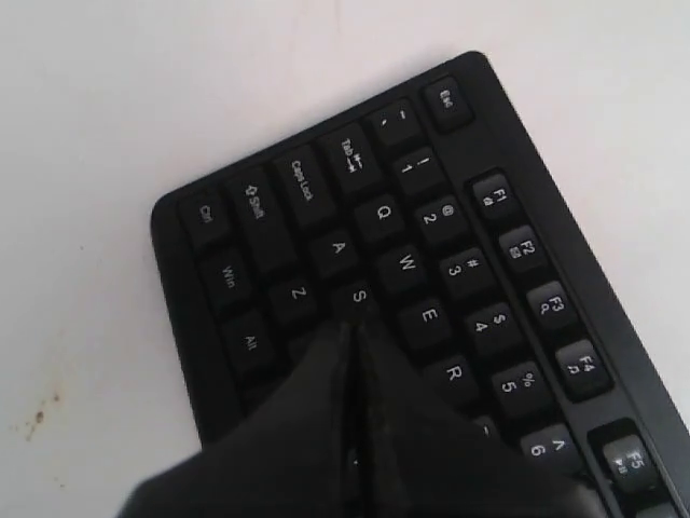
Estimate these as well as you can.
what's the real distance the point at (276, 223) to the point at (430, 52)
About 3.7 inches apart.
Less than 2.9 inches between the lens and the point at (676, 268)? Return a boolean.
false
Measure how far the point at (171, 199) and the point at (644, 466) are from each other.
About 6.9 inches.
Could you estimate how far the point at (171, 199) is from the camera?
7.9 inches, roughly.
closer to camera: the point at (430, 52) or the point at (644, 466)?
Going with the point at (644, 466).
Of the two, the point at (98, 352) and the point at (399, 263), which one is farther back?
The point at (98, 352) is more distant.
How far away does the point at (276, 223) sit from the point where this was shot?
Depth: 7.3 inches.
